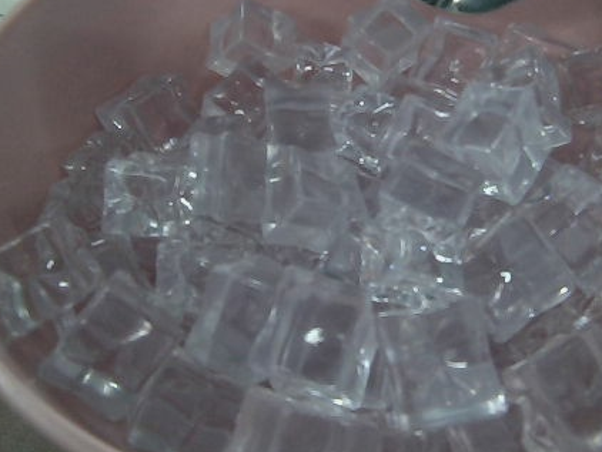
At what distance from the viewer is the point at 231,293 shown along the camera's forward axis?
155 millimetres

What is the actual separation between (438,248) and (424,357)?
0.030 meters

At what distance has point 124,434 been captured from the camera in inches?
5.41

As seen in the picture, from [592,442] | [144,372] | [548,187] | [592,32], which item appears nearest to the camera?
[592,442]

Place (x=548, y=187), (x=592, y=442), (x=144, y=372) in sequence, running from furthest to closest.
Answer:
(x=548, y=187) > (x=144, y=372) > (x=592, y=442)

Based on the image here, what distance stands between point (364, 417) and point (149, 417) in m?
0.044

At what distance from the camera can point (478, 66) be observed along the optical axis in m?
0.216

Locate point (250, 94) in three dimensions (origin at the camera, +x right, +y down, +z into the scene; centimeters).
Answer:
(-1.7, -4.3, 21.6)

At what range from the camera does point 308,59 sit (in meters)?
0.219

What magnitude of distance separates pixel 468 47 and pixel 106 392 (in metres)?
0.155

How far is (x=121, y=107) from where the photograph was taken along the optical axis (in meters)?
0.209

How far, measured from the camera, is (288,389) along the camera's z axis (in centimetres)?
14.2

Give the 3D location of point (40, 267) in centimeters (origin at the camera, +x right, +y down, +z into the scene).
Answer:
(-5.8, 0.9, 15.2)

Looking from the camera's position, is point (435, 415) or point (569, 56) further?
point (569, 56)

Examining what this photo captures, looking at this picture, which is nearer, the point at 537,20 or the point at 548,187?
the point at 548,187

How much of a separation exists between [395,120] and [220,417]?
10.2 centimetres

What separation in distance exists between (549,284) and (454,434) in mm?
45

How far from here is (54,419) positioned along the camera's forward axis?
0.111 meters

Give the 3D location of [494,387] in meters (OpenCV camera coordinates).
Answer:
(0.040, 0.034, 0.138)

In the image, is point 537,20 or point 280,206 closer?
point 280,206

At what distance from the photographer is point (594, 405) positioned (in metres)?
0.136

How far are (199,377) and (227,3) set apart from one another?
0.135 meters

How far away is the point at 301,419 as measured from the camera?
0.445ft
